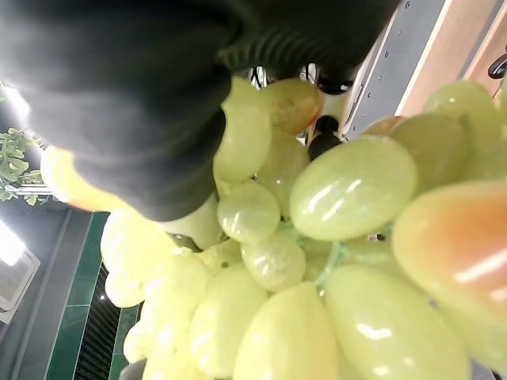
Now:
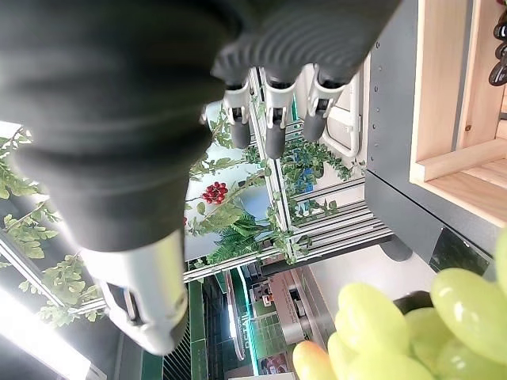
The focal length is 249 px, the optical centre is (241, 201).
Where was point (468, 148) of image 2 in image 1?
hidden
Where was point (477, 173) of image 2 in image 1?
hidden
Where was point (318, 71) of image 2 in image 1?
on the gripper
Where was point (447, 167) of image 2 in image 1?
hidden
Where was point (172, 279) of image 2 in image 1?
moved
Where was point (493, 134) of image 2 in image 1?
hidden
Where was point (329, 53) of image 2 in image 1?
on the gripper
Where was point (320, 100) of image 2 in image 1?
moved
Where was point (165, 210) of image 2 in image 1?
on the gripper
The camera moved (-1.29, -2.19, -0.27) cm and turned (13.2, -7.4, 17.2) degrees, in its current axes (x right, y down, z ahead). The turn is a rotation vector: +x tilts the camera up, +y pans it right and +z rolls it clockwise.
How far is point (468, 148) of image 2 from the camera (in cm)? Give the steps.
Match in image 1: hidden, so can't triangulate
Estimated depth ≈ 32.4 cm
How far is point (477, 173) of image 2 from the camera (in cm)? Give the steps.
Match in image 1: hidden, so can't triangulate
Estimated depth ≈ 32.0 cm
